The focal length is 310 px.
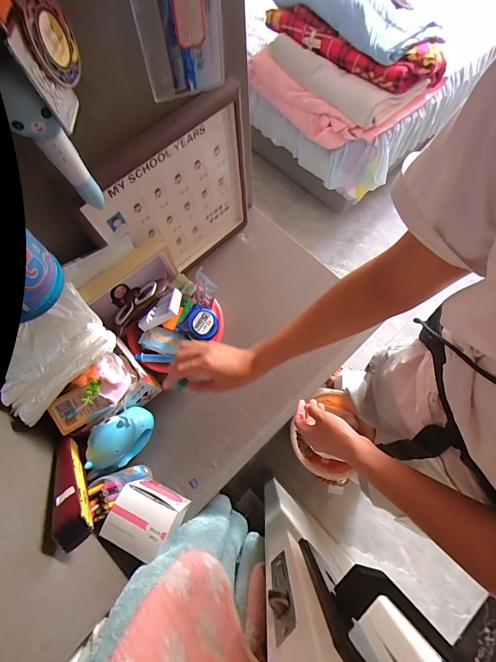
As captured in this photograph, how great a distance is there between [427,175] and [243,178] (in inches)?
17.53

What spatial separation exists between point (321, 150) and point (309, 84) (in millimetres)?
198

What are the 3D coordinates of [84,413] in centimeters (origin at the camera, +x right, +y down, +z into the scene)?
(-24.8, 12.5, 46.7)

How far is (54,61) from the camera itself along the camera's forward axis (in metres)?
0.28

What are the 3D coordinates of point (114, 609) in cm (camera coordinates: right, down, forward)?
(-12.2, 25.5, 27.8)

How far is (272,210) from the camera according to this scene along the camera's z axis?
150.7cm

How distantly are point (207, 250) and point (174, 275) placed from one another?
12.7cm

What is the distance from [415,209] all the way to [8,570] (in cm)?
46.4

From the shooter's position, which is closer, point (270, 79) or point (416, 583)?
point (416, 583)

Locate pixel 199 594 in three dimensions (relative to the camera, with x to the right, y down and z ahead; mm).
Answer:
(-47, 253, 292)

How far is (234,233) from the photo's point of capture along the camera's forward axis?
687 millimetres

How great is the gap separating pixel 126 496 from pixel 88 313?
26.5 centimetres

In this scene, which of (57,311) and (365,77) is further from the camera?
(365,77)

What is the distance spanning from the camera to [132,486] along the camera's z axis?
15.69 inches

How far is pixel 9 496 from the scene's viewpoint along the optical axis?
1.065 feet

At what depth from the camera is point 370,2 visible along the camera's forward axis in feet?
2.92

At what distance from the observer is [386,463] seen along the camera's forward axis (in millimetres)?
371

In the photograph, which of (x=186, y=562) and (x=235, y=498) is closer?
(x=186, y=562)

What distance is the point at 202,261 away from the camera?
67.0 cm

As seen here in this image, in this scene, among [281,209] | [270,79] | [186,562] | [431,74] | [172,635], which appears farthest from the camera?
[281,209]

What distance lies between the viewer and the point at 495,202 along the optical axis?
0.21 meters

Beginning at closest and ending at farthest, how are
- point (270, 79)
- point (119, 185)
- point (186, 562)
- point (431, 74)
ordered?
point (186, 562) < point (119, 185) < point (431, 74) < point (270, 79)

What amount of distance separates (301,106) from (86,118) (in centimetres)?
95.3
